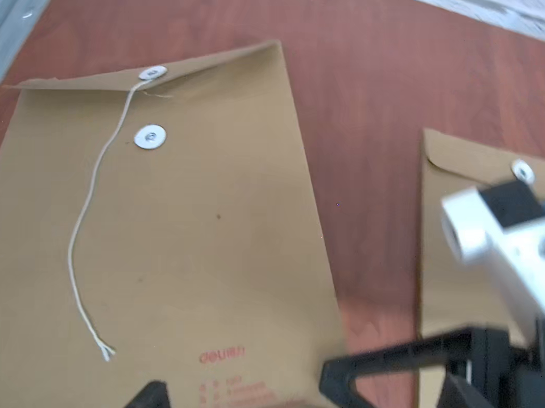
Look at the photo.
Is the white button at pixel (149, 137) leftward or rightward of the gripper?

left

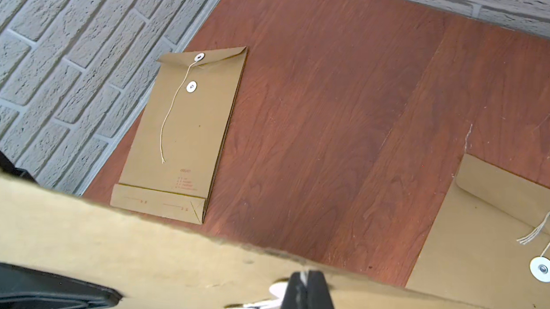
Is the white disc at pixel (544, 271) leftward or rightward of the gripper?

right

